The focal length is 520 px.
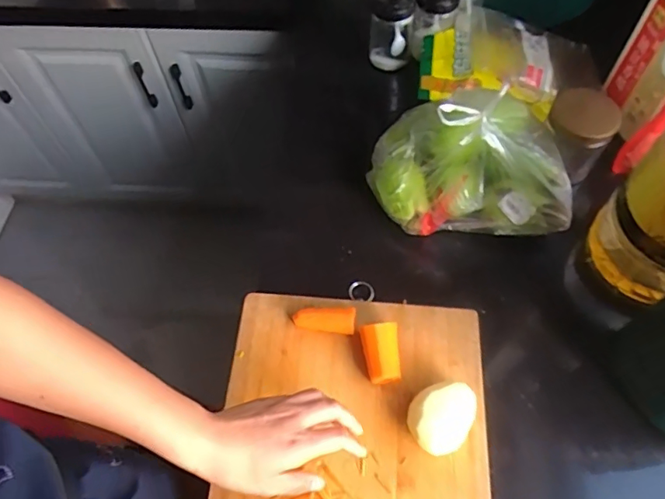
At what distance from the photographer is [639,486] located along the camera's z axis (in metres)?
0.52

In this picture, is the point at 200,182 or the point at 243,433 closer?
the point at 243,433

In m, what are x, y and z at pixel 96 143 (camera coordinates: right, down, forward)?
(-0.550, -0.247, 1.205)

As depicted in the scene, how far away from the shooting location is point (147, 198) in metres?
1.39

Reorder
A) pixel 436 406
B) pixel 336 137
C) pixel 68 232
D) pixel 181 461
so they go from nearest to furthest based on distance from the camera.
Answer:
1. pixel 181 461
2. pixel 436 406
3. pixel 336 137
4. pixel 68 232

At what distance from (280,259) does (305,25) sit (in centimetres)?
81.2

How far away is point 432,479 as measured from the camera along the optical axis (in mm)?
502

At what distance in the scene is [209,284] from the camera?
65.91 inches

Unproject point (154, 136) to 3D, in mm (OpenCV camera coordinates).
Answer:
(-409, -259, 1186)

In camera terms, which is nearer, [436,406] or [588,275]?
[436,406]

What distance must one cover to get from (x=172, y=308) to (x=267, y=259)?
1.412ft

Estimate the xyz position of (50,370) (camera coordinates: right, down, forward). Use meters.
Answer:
(-0.192, 0.083, 0.353)

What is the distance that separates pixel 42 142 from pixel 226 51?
531 millimetres

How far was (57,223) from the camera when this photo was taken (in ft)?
4.72

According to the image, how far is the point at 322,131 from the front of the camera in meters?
1.29

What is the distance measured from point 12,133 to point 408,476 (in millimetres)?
1130

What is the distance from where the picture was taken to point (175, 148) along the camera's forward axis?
4.048 ft

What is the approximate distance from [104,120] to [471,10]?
31.37 inches

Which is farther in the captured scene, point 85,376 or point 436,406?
point 436,406

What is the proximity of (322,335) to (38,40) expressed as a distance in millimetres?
779

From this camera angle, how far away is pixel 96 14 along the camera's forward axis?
0.86 metres

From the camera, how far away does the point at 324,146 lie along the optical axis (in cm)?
133.5

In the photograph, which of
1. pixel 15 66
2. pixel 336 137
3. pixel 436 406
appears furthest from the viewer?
pixel 336 137
